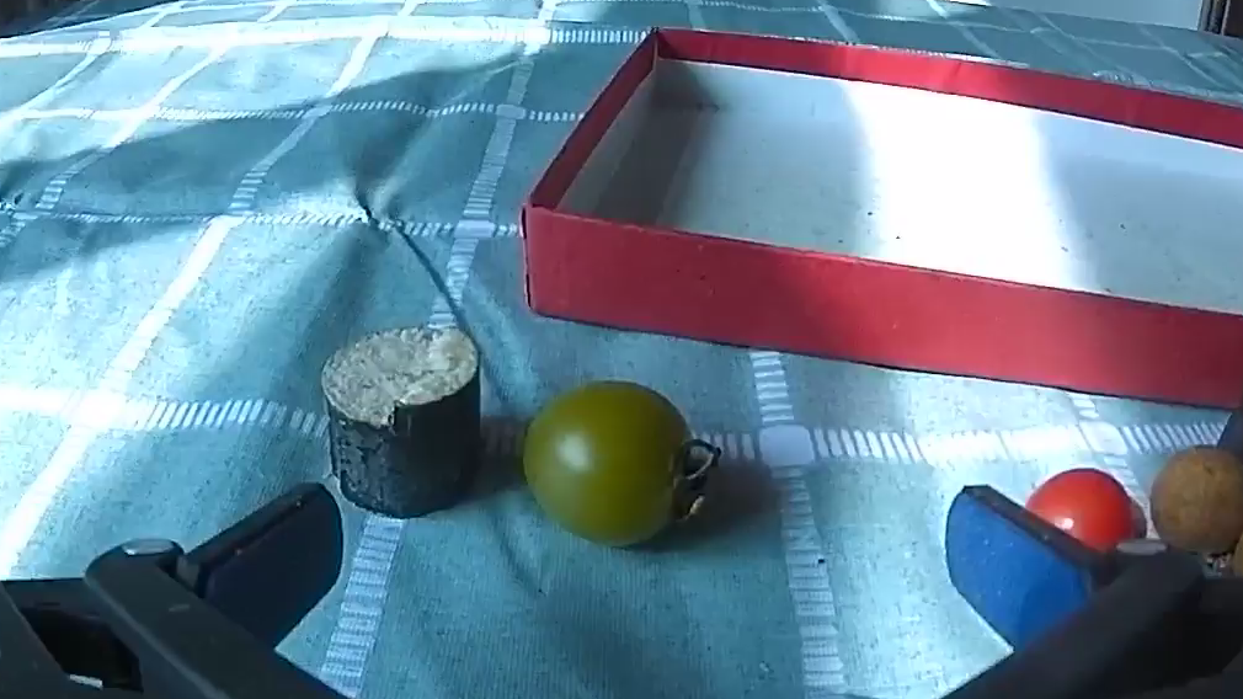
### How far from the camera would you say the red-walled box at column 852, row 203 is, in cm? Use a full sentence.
Along the camera's viewing axis, the red-walled box at column 852, row 203 is 32.5 centimetres out.

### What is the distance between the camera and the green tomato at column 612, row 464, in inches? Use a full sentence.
In this image, the depth of the green tomato at column 612, row 464 is roughly 6.9 inches.

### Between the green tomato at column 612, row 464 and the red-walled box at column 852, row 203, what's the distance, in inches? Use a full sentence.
Taking depth into account, the green tomato at column 612, row 464 and the red-walled box at column 852, row 203 are 7.1 inches apart.

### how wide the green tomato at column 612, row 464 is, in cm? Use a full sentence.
From the image, the width of the green tomato at column 612, row 464 is estimated at 3.4 centimetres.

